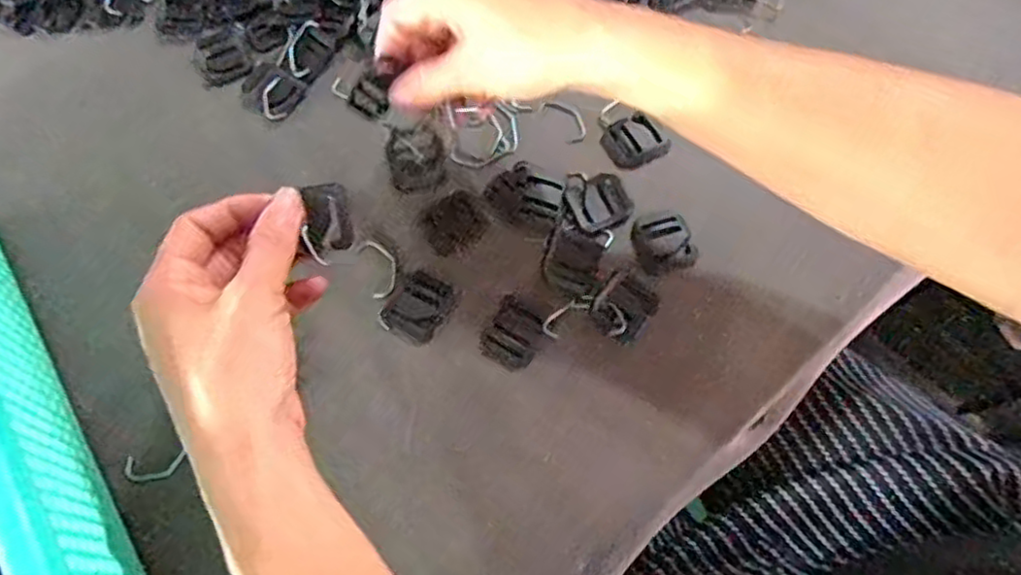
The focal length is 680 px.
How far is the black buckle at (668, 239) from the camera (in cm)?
38.5
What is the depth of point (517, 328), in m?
0.368
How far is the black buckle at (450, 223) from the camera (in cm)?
38.9
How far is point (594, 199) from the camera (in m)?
0.388
